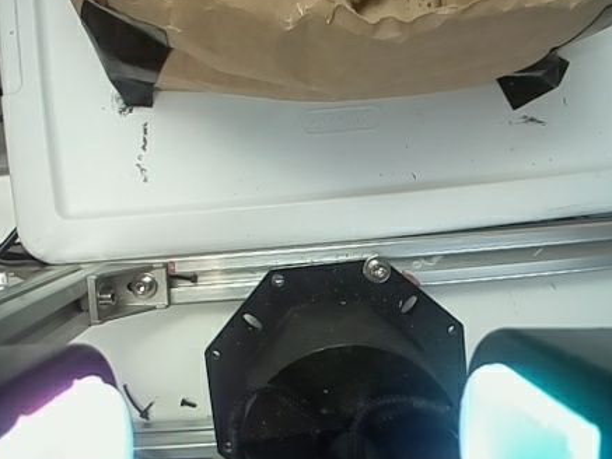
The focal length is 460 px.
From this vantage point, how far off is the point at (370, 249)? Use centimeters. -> about 29.3 centimeters
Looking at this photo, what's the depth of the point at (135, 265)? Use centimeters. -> about 28.4 centimeters
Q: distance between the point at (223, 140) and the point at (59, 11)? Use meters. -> about 0.136 meters
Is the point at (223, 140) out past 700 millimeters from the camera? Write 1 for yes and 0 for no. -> 0
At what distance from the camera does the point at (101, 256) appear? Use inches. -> about 11.1 inches
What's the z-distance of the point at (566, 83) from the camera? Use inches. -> about 11.1 inches
